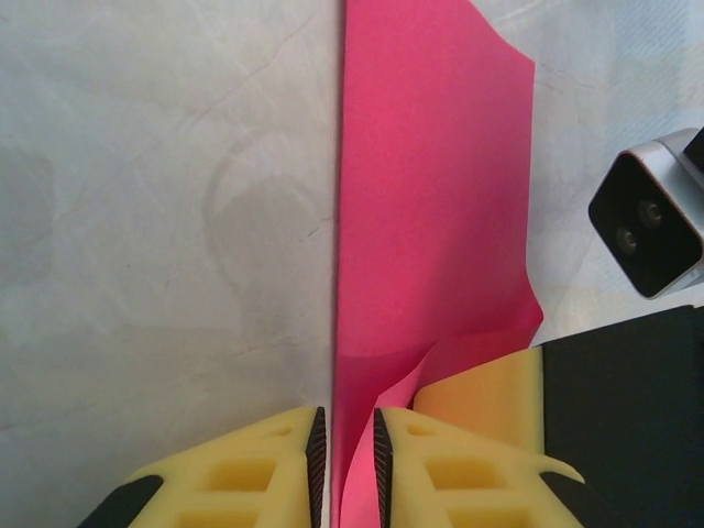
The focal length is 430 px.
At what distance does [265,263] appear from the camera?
88 millimetres

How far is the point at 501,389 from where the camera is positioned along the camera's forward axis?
10.3cm

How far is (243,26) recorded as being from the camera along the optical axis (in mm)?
81

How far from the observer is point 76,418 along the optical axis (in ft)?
0.220

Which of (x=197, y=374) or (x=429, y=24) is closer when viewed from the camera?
(x=197, y=374)

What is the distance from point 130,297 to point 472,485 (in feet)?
0.211

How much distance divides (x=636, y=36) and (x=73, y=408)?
0.303 m

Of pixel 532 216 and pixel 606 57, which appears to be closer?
pixel 532 216

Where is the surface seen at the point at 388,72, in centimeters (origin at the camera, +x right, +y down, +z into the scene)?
(1.1, -4.8, 10.7)

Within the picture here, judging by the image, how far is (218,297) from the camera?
0.268 feet

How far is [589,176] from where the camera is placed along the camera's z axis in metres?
0.203

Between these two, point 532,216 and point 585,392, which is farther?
point 532,216

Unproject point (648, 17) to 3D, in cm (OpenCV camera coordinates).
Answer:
(17.5, -14.3, 24.7)

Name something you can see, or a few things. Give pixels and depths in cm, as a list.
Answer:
- sheet (430, 198): 12.2 cm

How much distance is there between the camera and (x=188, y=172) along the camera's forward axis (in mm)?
76

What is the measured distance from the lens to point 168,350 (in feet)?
0.250

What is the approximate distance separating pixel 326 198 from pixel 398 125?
31 millimetres

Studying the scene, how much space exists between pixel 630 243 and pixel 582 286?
64mm
